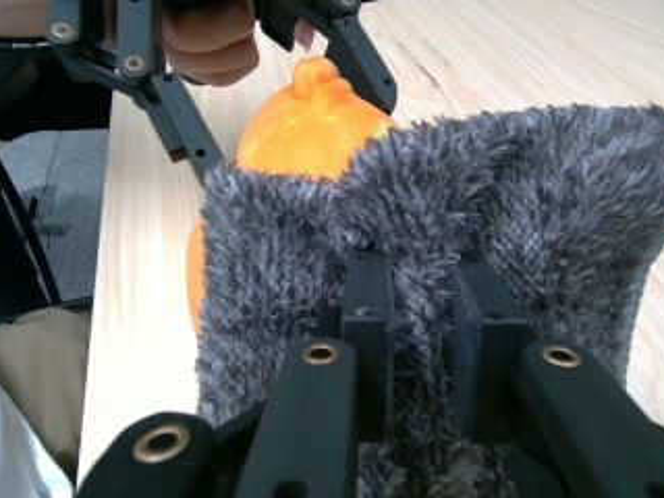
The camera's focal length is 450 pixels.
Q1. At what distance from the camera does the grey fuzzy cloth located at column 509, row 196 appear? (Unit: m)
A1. 0.090 m

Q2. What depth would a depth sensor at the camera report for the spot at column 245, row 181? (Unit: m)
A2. 0.096 m

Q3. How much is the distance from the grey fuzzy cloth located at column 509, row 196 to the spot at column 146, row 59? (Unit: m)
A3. 0.118 m

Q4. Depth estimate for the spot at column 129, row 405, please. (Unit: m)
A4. 0.210 m

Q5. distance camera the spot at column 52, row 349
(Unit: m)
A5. 0.327 m

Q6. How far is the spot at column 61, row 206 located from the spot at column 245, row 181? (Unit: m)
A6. 1.530 m

